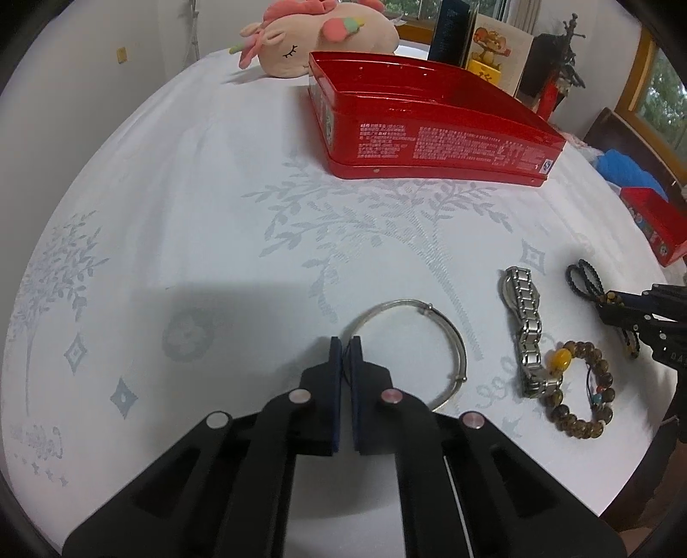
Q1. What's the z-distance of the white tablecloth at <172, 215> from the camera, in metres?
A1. Approx. 0.167 metres.

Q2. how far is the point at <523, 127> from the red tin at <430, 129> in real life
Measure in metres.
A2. Approx. 0.095 metres.

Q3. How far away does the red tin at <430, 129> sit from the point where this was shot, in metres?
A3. Approx. 0.161 metres.

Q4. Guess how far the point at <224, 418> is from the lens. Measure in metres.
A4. Approx. 0.066 metres.

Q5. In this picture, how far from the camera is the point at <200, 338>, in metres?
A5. Approx. 0.122 metres.

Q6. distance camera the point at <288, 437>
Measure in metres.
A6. Approx. 0.064 metres.

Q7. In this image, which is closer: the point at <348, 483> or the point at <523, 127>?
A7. The point at <348, 483>.

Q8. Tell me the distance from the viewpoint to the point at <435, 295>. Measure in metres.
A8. Approx. 0.144 metres.

